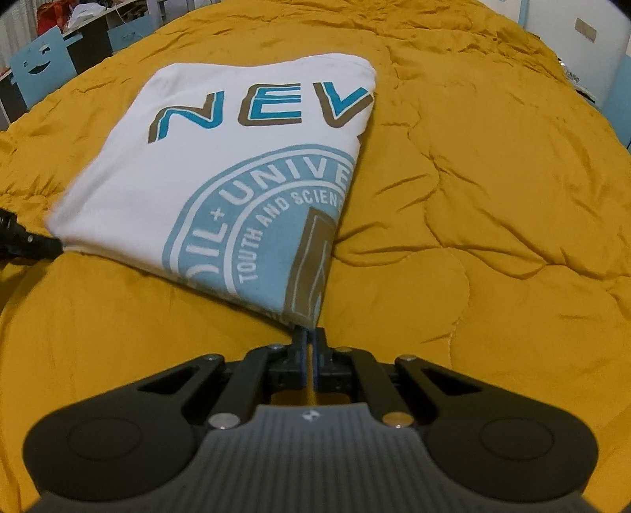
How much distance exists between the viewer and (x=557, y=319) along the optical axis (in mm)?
137

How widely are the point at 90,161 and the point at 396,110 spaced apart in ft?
1.14

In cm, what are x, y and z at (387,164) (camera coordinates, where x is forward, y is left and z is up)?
(22.2, -6.1, 8.3)

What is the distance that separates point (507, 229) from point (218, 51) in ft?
1.95

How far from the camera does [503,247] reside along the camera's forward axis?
0.17m

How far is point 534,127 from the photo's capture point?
0.912 feet

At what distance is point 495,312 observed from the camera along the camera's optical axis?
5.68 inches

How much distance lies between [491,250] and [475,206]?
0.135ft

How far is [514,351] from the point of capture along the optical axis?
0.421 feet

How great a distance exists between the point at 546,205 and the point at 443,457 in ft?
0.84

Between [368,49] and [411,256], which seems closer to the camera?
[411,256]

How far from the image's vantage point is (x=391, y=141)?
0.800 ft

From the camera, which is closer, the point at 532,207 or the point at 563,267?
the point at 563,267

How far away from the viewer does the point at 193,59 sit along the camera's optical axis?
0.42 m

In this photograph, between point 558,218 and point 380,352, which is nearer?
point 380,352

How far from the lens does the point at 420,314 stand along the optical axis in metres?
0.15

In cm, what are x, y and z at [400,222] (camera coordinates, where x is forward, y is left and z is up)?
(18.7, -5.8, 2.9)

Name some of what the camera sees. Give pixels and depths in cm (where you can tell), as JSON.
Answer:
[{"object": "shirt", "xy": [221, 169]}, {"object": "quilt", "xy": [492, 205], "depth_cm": 19.4}]
